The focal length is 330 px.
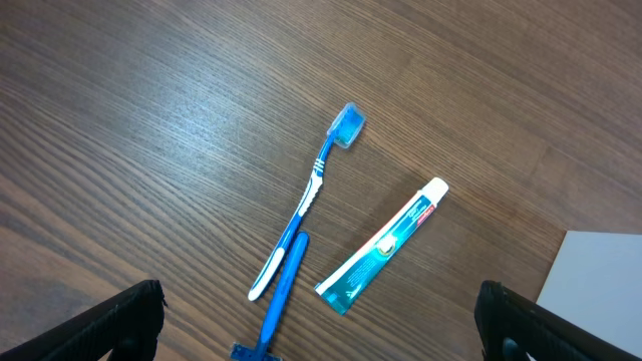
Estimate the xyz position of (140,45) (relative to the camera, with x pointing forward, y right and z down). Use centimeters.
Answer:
(28.1, -15.7, -11.8)

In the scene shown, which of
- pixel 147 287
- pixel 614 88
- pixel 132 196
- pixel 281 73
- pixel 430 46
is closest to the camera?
pixel 147 287

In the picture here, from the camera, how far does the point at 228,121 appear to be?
0.928ft

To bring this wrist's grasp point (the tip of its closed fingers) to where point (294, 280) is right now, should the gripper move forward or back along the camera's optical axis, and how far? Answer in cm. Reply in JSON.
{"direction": "forward", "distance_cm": 18.0}

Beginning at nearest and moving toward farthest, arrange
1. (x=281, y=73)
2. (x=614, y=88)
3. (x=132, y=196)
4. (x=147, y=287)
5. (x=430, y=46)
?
(x=147, y=287) < (x=132, y=196) < (x=281, y=73) < (x=430, y=46) < (x=614, y=88)

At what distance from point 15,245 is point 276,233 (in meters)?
0.202

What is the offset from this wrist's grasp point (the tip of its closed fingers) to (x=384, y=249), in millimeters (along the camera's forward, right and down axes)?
(177, 54, 23)

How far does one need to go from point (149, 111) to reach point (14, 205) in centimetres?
12.6

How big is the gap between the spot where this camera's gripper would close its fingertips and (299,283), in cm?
18.9

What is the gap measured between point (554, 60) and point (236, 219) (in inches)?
14.02

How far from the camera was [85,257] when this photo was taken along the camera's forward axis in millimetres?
257

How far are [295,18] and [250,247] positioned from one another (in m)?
0.212

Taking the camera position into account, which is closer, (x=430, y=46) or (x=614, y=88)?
(x=430, y=46)

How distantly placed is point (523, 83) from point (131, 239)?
1.285 ft

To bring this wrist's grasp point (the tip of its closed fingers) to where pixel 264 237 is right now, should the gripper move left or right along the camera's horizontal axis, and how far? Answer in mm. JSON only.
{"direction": "left", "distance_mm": 47}

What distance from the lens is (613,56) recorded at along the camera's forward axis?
1.132ft

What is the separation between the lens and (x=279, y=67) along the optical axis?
295 mm

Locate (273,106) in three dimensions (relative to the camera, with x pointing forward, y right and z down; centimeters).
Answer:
(29.0, -4.3, -6.6)

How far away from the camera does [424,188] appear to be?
283 millimetres

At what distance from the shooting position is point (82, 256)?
0.256 meters

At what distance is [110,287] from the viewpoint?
256mm

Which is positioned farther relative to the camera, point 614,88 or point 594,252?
point 614,88

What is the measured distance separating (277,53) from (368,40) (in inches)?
3.47

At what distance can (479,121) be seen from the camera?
1.035 feet

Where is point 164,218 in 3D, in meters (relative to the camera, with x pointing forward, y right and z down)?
(0.267, -0.130, 0.030)

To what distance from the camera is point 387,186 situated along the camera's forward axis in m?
0.296
